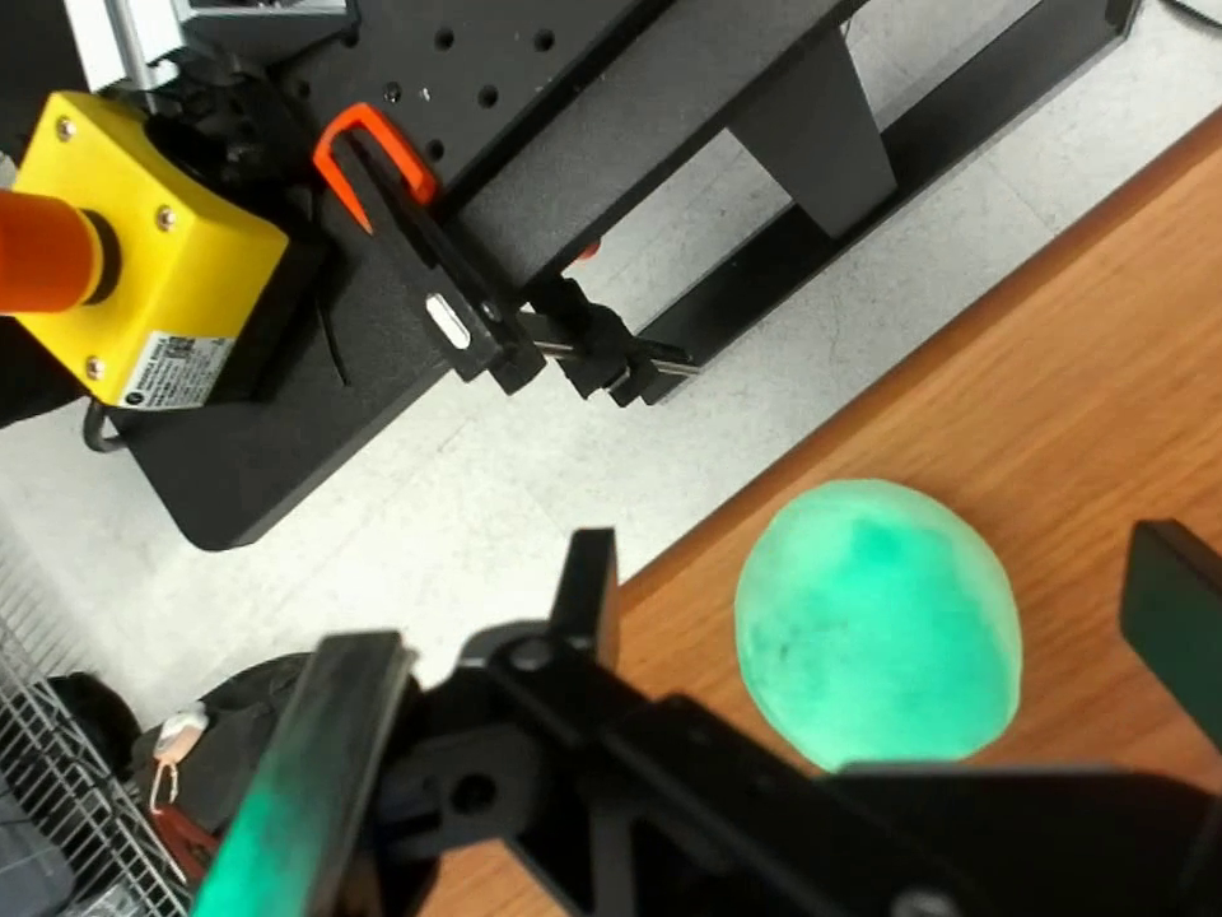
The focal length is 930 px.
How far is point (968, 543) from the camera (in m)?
0.22
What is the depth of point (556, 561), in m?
1.14
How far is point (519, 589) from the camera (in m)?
1.16
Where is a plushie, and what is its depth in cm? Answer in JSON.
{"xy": [878, 623], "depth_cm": 21.0}
